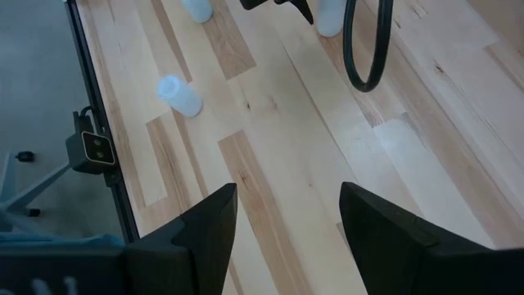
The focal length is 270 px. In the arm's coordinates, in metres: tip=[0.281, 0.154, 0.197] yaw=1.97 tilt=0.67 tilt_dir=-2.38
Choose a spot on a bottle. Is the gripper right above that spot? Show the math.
Bottle: pixel (177, 94)
Where the gripper would land: (322, 210)
Error right in the image: about -0.155 m
Error up in the image: about 0.131 m
Image right, in the arm's axes = (cos(yaw), sin(yaw)) = (cos(1.97), sin(1.97)) = (-0.389, 0.921)
Image up, in the arm's axes = (-sin(yaw), cos(yaw)) = (-0.921, -0.389)
Move = error right * image right + error up * image up = -0.155 * (-0.389, 0.921) + 0.131 * (-0.921, -0.389) = (-0.060, -0.194) m
Target = tip + move = (0.281, 0.154) + (-0.060, -0.194) = (0.221, -0.040) m
Length of the move = sqrt((-0.060)^2 + (-0.194)^2) = 0.203 m
Lined up (within 0.02 m)? 0.203 >= 0.02, so no
